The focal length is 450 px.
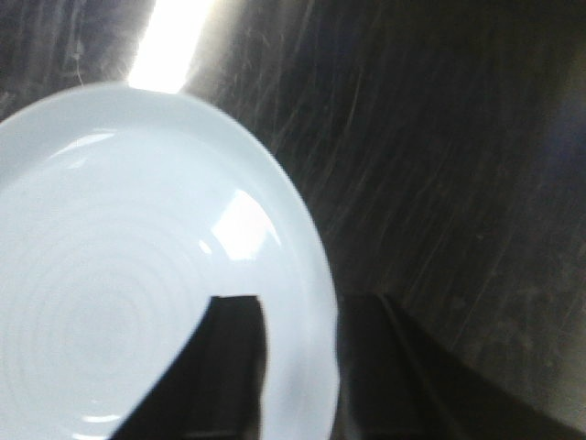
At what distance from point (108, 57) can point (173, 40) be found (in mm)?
34

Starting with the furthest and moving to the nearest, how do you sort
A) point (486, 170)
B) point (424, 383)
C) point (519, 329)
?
point (486, 170)
point (519, 329)
point (424, 383)

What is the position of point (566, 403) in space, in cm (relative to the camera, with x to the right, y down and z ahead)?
(10.7, 7.8, 17.8)

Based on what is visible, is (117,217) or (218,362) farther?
(117,217)

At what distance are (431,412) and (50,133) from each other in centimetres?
19.0

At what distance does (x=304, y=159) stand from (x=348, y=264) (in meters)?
0.054

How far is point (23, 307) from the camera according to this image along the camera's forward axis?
7.52 inches

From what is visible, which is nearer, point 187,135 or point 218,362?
point 218,362

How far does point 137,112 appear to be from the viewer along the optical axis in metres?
0.206

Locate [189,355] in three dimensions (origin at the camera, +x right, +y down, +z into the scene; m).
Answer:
(-0.020, 0.029, 0.087)

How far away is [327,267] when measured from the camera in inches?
7.96

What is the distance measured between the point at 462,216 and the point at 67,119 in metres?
0.179

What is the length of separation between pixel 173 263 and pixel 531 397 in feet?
0.515

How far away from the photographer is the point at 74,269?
0.196m

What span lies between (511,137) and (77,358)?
0.215 m

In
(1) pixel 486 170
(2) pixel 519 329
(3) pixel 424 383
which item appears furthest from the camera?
(1) pixel 486 170

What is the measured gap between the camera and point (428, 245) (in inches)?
7.94

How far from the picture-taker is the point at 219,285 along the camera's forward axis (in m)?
0.201

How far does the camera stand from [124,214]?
203 mm

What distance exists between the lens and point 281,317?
19.8 centimetres

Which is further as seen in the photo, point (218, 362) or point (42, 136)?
point (42, 136)

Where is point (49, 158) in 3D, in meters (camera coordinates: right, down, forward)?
(-0.106, -0.020, 0.199)

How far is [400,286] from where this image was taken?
7.80 inches
